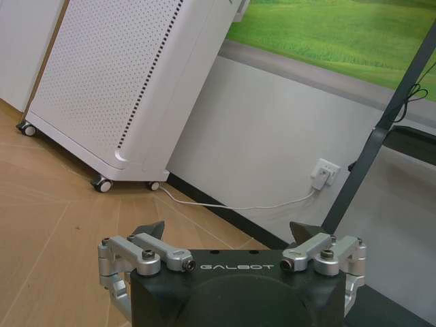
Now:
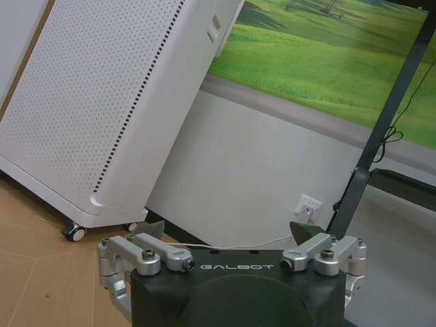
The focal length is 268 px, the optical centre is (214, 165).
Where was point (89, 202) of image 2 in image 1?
[114, 157]
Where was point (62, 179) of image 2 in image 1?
[90, 136]
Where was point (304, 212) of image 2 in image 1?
[320, 175]
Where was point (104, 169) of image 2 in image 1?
[127, 126]
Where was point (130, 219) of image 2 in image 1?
[152, 177]
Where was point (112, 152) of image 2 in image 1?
[133, 111]
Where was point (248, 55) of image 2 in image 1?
[270, 18]
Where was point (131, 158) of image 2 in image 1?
[152, 117]
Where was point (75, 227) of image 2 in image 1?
[102, 179]
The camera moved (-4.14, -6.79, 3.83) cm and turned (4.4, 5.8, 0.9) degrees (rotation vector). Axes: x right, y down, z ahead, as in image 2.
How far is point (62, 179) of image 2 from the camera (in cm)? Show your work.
Same point in image 1: (90, 136)
Lens distortion: small
With the camera's turn undone = (90, 136) rotated by (-4.4, -5.8, -0.9) degrees = (56, 158)
Shift in y = 158 − 179 = -21 px
Pixels from centre = 158 − 165 = -7 px
Depth = (focal length × move down − pixels from centre × move ahead) / shift = (268 × (-6.79) − (-7) × 3.83) / (-21) = (-1819.72 − (-26.81)) / (-21) = -1792.91 / (-21) = 85.4 cm
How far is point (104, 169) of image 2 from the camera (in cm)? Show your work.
Same point in image 1: (127, 126)
Lens distortion: small
With the camera's turn undone = (127, 126) rotated by (-4.4, -5.8, -0.9) degrees = (96, 147)
Shift in y = 147 − 169 = -22 px
Pixels from centre = 147 − 165 = -18 px
Depth = (focal length × move down − pixels from centre × move ahead) / shift = (268 × (-6.79) − (-18) × 3.83) / (-22) = (-1819.72 − (-68.94)) / (-22) = -1750.78 / (-22) = 79.6 cm
